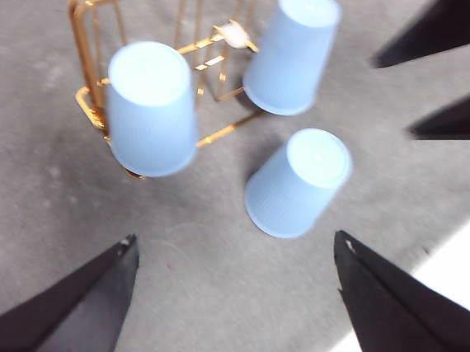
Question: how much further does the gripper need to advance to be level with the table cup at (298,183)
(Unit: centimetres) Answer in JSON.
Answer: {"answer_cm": 17.4}

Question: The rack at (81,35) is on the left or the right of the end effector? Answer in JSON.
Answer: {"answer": "left"}

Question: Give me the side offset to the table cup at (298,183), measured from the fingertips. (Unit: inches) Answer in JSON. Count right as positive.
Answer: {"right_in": 1.9}

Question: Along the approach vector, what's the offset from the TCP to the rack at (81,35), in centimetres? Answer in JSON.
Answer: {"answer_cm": 18.9}

